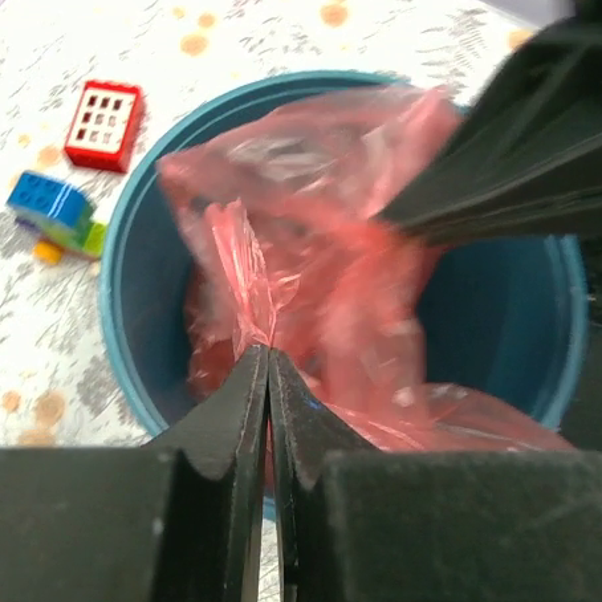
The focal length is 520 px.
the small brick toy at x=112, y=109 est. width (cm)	7
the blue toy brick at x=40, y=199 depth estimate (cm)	43
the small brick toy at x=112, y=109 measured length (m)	0.10
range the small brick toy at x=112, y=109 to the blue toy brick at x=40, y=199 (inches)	7
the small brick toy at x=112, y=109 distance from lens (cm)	57
